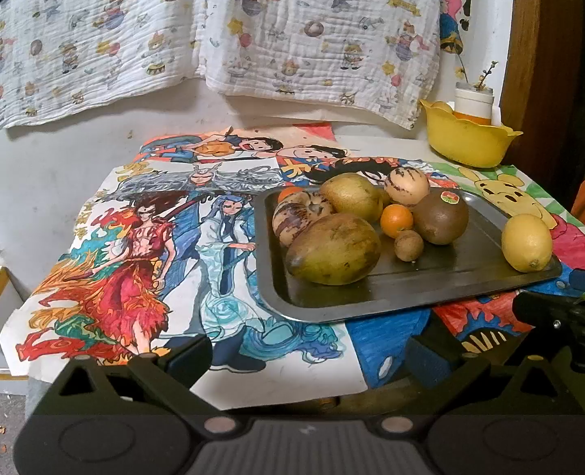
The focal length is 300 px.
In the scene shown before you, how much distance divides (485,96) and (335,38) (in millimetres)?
300

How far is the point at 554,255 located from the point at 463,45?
0.554 metres

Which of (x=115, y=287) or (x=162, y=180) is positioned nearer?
(x=115, y=287)

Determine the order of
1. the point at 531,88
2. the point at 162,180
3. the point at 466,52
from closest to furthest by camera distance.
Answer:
the point at 162,180, the point at 531,88, the point at 466,52

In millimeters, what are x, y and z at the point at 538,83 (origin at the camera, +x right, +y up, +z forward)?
(527, 358, 428)

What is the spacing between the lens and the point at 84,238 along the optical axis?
262mm

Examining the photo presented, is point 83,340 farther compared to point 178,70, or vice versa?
point 178,70

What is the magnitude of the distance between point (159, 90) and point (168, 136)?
0.104m

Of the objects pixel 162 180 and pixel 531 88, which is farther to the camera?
pixel 531 88

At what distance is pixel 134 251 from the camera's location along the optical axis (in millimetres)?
260

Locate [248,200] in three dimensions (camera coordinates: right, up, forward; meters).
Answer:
(-0.049, 0.042, 0.336)

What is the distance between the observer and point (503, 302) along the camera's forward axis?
0.684 ft

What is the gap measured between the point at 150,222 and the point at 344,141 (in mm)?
416

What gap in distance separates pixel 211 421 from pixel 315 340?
0.136 metres

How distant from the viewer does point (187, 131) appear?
548 mm

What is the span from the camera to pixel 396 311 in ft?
0.654

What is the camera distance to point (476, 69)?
547mm

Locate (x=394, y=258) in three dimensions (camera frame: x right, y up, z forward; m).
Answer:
(0.090, -0.018, 0.256)

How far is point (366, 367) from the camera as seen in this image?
0.165m

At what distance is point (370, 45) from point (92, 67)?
533mm

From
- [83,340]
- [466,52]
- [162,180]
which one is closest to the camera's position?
[83,340]

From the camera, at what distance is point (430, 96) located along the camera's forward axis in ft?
1.887

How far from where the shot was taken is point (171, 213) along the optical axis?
298mm
